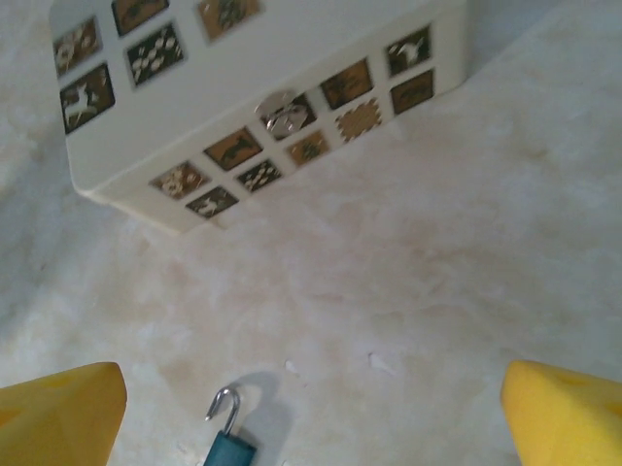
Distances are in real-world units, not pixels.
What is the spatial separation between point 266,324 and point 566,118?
8.67 inches

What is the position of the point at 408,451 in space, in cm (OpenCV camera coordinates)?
(5.1, 11.2, 19.8)

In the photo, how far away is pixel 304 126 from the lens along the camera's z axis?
23.0cm

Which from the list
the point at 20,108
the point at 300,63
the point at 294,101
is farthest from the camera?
the point at 20,108

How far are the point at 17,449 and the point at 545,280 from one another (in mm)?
224

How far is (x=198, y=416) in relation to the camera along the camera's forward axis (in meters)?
0.237

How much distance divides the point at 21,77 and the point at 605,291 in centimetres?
54.8

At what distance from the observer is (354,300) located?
9.06 inches

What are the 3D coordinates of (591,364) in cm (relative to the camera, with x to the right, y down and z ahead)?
(13.8, 6.3, 18.6)

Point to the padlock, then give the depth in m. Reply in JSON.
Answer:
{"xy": [229, 442], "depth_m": 0.214}

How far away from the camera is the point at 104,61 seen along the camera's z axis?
0.771ft

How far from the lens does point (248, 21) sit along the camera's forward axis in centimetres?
20.7

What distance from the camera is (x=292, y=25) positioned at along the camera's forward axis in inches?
7.71

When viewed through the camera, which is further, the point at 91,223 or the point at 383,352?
the point at 91,223

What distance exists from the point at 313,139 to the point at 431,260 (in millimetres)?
105

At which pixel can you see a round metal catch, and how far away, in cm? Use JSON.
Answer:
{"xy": [282, 115], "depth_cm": 21.0}

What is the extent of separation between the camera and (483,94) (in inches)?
9.66

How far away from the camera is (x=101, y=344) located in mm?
274

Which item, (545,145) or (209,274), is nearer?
(545,145)

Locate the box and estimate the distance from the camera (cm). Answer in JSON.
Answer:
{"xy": [293, 58], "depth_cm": 18.9}
